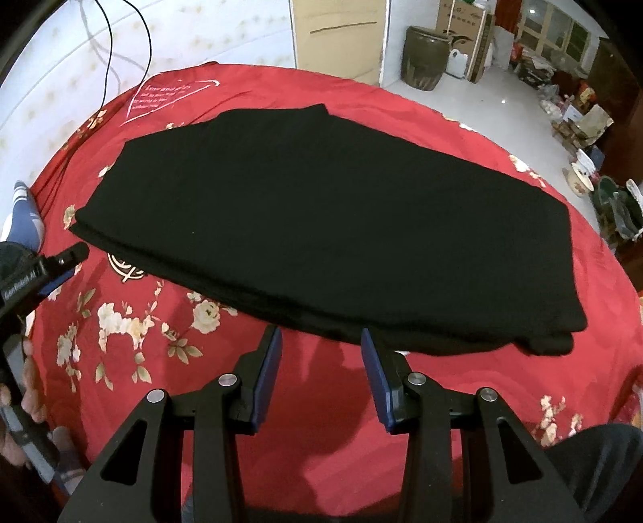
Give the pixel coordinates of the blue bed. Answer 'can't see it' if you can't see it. can't see it
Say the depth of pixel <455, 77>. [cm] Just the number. 154.7
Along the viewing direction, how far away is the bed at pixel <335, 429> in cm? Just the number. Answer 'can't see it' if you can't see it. 14.0
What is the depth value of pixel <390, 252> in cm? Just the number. 17.3
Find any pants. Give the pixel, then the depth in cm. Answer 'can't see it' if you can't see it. <322, 217>, 18.9cm
